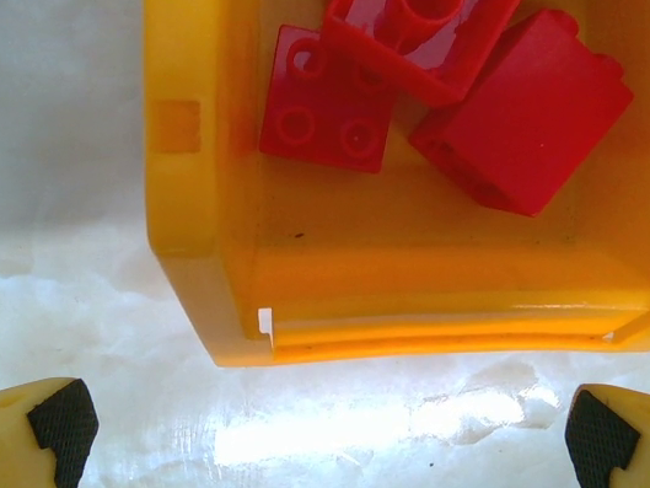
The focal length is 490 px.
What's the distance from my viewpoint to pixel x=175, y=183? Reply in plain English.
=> The estimated depth of pixel x=175, y=183 from the camera is 6.6 centimeters.
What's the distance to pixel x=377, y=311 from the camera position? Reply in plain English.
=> Pixel x=377, y=311 sits 10.8 centimeters from the camera.
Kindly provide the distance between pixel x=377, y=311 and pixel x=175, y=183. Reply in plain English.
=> The straight-line distance between pixel x=377, y=311 and pixel x=175, y=183 is 5.8 centimeters.
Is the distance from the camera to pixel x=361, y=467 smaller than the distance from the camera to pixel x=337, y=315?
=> No.
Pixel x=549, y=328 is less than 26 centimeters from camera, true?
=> Yes.
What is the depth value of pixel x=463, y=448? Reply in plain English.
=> Along the camera's viewing axis, pixel x=463, y=448 is 16.7 centimeters out.
